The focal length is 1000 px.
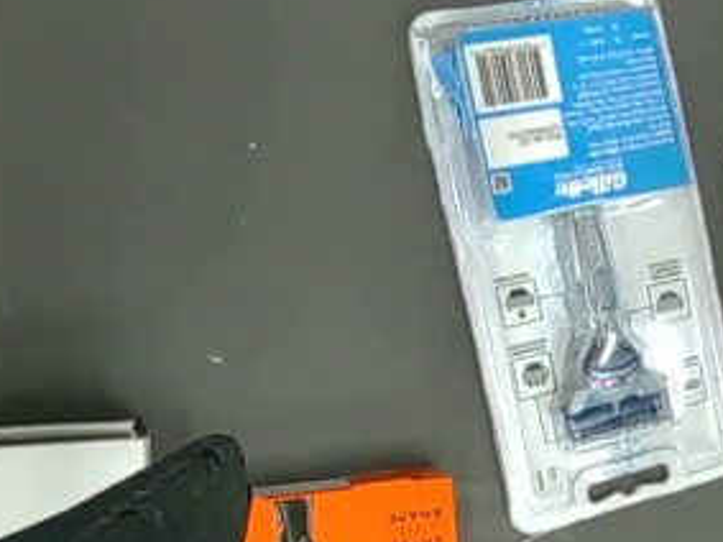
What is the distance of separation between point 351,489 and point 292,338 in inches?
2.30

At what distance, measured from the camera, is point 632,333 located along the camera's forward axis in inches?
14.98

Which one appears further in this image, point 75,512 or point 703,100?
point 703,100

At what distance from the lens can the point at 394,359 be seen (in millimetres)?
368

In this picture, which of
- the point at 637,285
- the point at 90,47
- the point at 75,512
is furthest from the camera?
the point at 637,285

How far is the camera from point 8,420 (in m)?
0.347

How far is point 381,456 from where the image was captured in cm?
36.6

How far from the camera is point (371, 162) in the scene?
37.1 centimetres

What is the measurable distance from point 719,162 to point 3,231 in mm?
267

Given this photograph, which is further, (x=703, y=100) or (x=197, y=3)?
(x=703, y=100)

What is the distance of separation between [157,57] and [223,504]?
247 millimetres

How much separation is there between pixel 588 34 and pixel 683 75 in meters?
0.052

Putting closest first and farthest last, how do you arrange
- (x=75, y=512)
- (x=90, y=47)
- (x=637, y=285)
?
1. (x=75, y=512)
2. (x=90, y=47)
3. (x=637, y=285)

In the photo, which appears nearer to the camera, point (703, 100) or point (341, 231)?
point (341, 231)

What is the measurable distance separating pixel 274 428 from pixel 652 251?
0.524 feet

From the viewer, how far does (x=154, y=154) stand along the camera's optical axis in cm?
35.9

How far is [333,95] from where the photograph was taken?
369 millimetres

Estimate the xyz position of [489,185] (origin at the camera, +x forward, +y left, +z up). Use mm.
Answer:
(357, -46, 30)

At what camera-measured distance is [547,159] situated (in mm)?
362

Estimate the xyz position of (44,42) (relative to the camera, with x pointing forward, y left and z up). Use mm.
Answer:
(354, 103, 75)

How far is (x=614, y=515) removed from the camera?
380 millimetres

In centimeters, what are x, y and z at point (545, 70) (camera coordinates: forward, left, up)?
(36.4, -6.8, 7.3)

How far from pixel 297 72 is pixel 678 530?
230 millimetres
